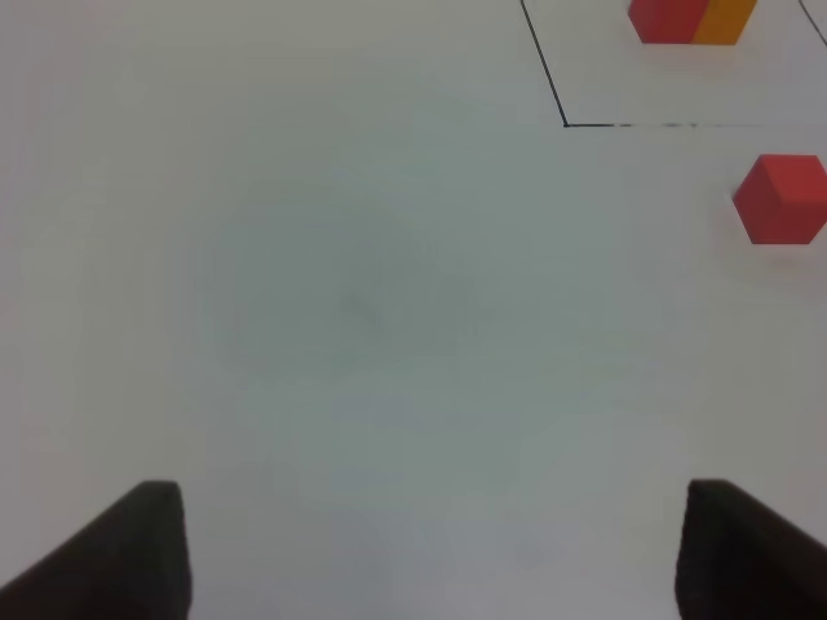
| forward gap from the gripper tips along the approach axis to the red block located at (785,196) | 35 centimeters |
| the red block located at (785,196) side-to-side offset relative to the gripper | Right: 21 centimeters |
